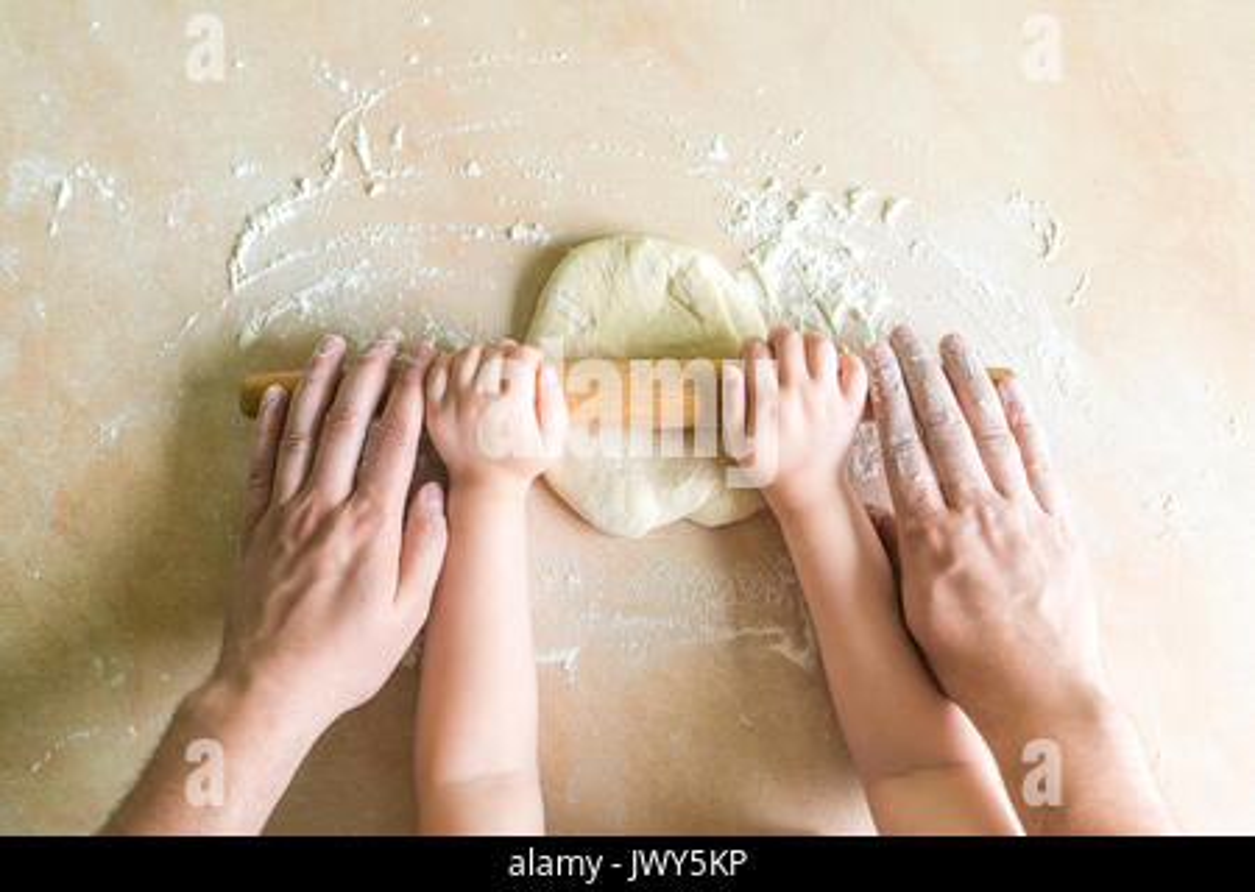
Input: For the flattened dough, is its width over 7cm?
A: Yes B: No
Output: A: Yes
Input: What is the distance between the camera and the flattened dough?
A: 203cm B: 370cm C: 111cm D: 61cm
Output: D: 61cm
Input: Work out how far the wooden rolling pin is from the camera's viewpoint.
A: 87cm B: 58cm
Output: B: 58cm
Input: Compute the norm of the vector from the wooden rolling pin seen at (x=587, y=388) to the flattened dough seen at (x=645, y=330).
A: 2cm B: 5cm C: 8cm D: 4cm
Output: B: 5cm
Input: Let me know the length of the wooden rolling pin.
A: 67cm B: 21cm C: 37cm
Output: C: 37cm
